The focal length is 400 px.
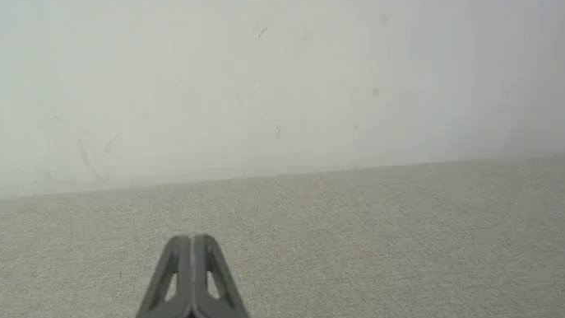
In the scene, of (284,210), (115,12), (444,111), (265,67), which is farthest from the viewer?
(444,111)

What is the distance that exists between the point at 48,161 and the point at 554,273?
55.2 cm

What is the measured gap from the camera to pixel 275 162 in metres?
0.59

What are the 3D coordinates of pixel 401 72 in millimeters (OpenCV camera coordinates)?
(149, -110, 568)

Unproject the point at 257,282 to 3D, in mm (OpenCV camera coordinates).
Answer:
(-18, 89, 286)

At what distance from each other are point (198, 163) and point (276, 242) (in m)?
0.27

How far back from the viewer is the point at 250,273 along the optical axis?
293 millimetres

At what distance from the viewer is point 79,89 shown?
47.5 cm

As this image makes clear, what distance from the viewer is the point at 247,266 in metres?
0.30

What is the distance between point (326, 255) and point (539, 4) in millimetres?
455

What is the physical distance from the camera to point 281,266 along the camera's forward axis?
303 mm

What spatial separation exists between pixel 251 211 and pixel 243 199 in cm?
2.5

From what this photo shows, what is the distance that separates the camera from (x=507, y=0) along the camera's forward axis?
1.811 ft

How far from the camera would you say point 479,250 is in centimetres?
33.8

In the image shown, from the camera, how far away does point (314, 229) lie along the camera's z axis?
351mm

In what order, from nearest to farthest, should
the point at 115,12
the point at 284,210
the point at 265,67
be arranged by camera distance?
1. the point at 284,210
2. the point at 115,12
3. the point at 265,67

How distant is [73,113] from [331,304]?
0.40 metres

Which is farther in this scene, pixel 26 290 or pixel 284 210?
pixel 284 210

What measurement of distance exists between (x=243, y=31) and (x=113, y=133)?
0.21 m

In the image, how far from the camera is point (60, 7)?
1.398 ft

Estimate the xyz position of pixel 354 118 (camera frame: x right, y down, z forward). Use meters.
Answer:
(0.095, -0.054, 0.586)

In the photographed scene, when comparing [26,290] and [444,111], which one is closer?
[26,290]

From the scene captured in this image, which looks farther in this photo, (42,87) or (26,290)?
(42,87)
